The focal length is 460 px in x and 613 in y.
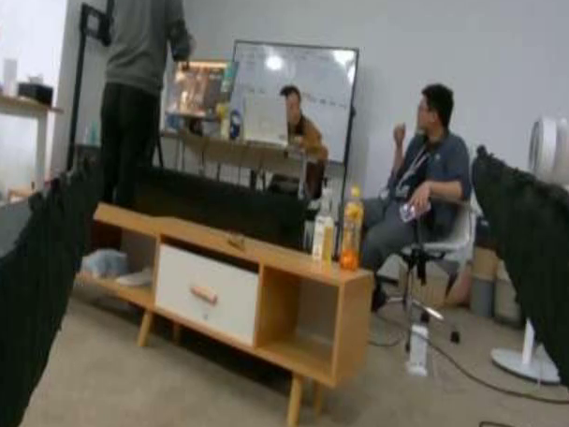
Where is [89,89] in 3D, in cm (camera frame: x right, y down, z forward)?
(-185.3, -88.8, 416.7)

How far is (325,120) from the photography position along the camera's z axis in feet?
15.463

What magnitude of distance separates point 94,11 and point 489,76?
12.026 feet

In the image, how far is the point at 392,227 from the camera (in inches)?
103.60

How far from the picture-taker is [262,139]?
9.967 ft

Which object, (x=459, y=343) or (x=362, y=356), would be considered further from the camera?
(x=459, y=343)

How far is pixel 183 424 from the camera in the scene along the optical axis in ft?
4.538

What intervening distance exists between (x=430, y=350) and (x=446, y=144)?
0.935 m

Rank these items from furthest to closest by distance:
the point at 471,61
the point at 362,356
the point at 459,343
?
the point at 471,61
the point at 459,343
the point at 362,356

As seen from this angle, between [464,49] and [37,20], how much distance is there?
13.064 feet

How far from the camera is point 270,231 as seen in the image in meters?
1.833

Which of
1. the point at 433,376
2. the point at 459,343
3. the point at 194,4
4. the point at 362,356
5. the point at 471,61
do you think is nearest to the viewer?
the point at 362,356

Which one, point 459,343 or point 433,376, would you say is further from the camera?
point 459,343

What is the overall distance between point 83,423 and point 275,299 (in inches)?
26.56

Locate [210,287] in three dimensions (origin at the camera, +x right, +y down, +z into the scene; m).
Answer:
(-0.267, 0.195, 1.642)

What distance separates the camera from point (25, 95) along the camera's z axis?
2773 mm

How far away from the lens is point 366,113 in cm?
465.2

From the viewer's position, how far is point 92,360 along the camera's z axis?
1647 mm

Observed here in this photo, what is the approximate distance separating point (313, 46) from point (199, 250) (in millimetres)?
3427

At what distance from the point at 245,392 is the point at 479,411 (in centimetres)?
96.0

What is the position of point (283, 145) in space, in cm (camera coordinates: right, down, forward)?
(-0.7, -33.5, 293.5)

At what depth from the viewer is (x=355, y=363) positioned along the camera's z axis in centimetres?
154.1

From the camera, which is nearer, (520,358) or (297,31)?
(520,358)
